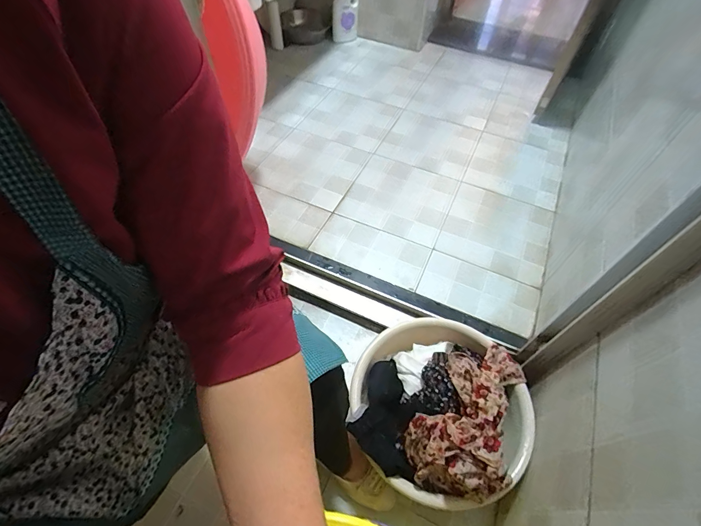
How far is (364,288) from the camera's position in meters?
0.859

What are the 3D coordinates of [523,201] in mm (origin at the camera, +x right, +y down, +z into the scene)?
(533, -190, 1099)

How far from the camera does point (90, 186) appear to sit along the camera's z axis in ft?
0.561

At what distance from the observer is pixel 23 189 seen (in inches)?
6.46

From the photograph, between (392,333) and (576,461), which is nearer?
(576,461)

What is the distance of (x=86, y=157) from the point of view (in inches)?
6.45

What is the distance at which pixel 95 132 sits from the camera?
0.530 feet

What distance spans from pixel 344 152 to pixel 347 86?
46.7cm

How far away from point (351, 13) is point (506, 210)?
122.5 centimetres

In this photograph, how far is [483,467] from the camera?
52.0 centimetres

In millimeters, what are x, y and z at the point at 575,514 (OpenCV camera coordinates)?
(267, 298, 421)

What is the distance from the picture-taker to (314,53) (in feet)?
5.543

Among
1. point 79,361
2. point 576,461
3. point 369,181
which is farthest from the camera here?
point 369,181

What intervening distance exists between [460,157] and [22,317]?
120.1 centimetres

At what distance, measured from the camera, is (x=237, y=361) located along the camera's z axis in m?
0.260

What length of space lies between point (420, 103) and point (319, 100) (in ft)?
1.339

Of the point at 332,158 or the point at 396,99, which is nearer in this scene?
the point at 332,158

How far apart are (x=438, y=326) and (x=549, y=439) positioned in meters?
0.261

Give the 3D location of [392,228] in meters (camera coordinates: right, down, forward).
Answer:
(0.118, -0.098, 1.006)

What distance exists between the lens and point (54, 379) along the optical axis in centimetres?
20.5

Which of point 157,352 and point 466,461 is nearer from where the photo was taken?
point 157,352

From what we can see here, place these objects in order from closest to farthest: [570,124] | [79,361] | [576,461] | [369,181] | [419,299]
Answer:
[79,361] < [576,461] < [419,299] < [369,181] < [570,124]
